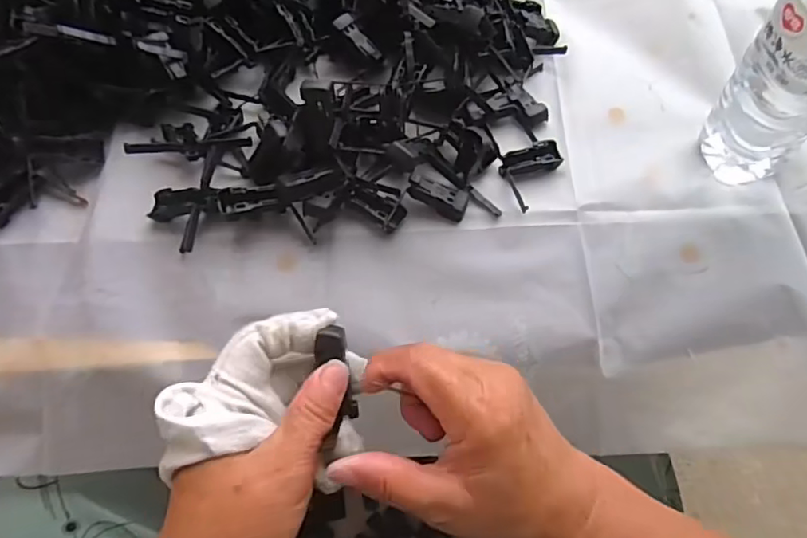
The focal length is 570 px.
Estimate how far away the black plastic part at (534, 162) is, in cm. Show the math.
Edges: (499, 173), (560, 152)
Actual span ~ 5.1 cm
Apparent span = sqrt((560 - 499)**2 + (173 - 152)**2) = 65 px
Distance = focal length * actual span / apparent span = 570 * 5.1 / 65 = 44.7 cm
